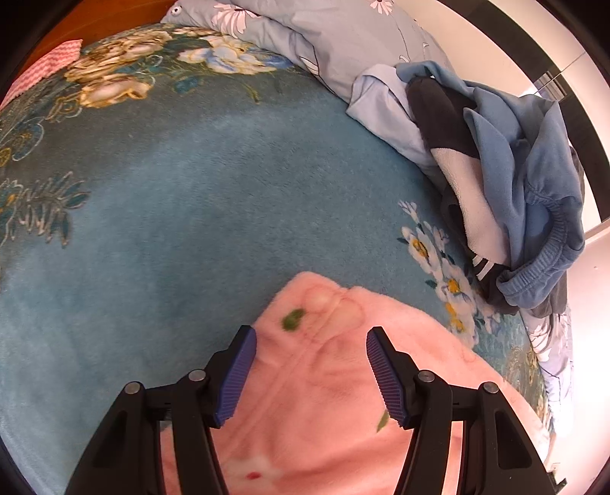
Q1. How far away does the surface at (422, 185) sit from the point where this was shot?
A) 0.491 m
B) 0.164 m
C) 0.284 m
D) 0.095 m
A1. C

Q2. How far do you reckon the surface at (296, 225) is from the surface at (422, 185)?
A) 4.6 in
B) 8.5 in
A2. B

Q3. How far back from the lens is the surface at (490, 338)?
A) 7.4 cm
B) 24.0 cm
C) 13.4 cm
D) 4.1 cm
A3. B

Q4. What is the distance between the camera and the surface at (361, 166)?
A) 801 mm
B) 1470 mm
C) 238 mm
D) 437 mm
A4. C

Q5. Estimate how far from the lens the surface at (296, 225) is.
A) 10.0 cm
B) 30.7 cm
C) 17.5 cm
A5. C

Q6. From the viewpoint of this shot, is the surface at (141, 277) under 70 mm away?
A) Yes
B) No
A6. B

